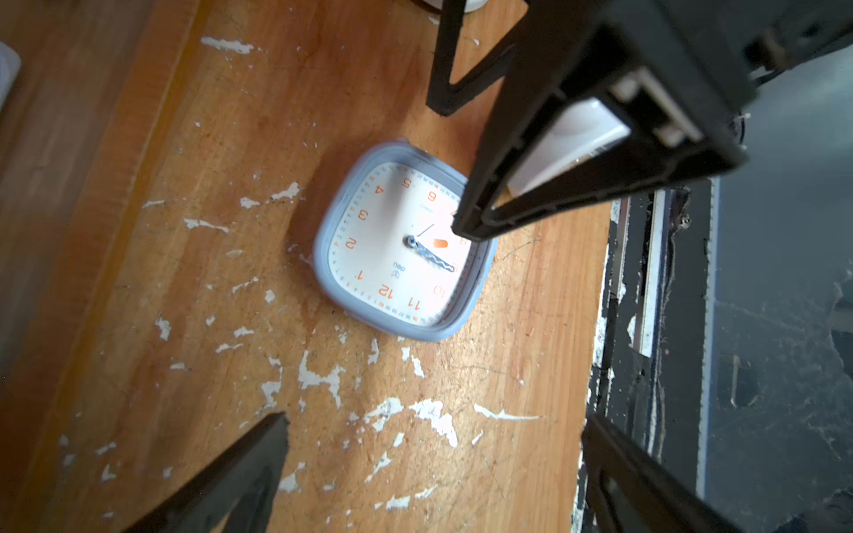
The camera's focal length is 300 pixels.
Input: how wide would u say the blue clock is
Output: About 4 inches.
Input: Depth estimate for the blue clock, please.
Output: About 7 inches.
